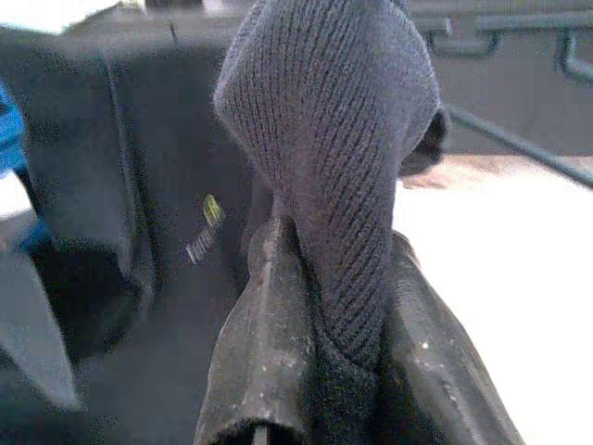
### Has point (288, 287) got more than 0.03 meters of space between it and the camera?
Yep.

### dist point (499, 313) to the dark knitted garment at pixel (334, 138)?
distance from point (499, 313) to the dark knitted garment at pixel (334, 138) is roughly 0.935 meters

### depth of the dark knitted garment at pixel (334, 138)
From the lens, the dark knitted garment at pixel (334, 138) is about 0.059 meters away.

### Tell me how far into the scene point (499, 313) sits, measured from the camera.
From the viewpoint of this photo, point (499, 313) is 0.846 meters away.

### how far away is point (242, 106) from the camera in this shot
Point (242, 106) has a depth from the camera of 0.071 meters.

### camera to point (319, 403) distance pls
Point (319, 403) appears at a camera distance of 0.057 meters.

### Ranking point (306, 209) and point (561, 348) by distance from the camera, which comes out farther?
Between point (306, 209) and point (561, 348), the object deeper in the scene is point (561, 348).

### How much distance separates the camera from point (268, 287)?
Seen from the camera, point (268, 287) lies at a depth of 0.061 meters.

